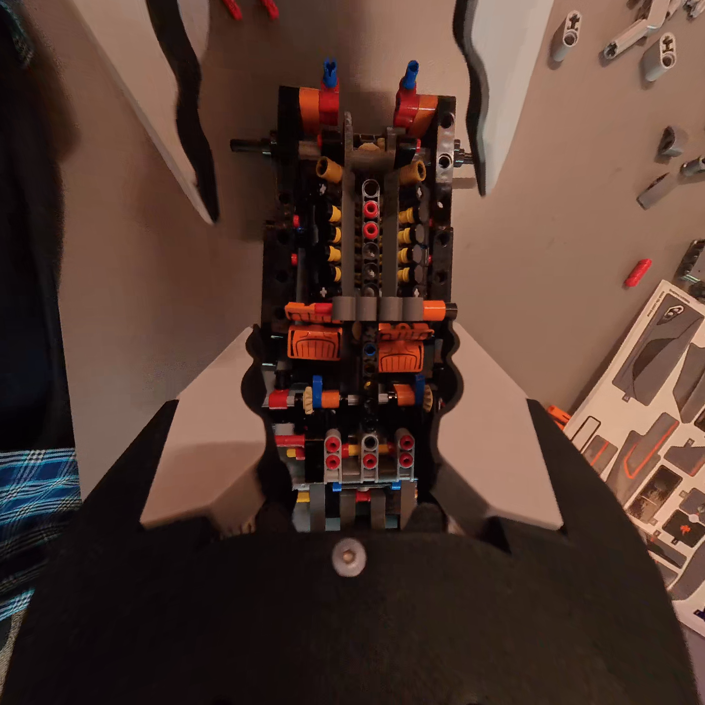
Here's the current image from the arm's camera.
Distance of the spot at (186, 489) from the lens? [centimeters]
approximately 6.3 centimeters

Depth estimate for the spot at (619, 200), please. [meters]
approximately 0.153 meters

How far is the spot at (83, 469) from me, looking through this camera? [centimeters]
approximately 16.1 centimeters

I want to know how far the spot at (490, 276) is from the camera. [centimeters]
approximately 15.6 centimeters

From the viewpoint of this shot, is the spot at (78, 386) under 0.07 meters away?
no

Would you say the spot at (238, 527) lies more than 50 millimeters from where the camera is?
yes

